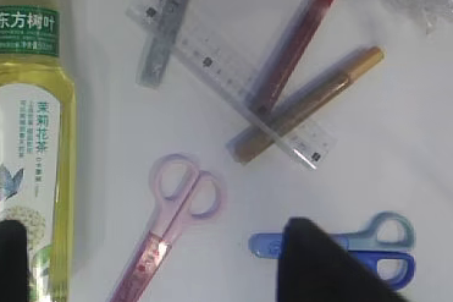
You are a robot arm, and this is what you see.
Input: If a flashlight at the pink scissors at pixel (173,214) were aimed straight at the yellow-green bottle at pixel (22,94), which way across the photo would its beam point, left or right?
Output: left
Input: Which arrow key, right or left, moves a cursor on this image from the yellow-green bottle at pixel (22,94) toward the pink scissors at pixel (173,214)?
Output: right
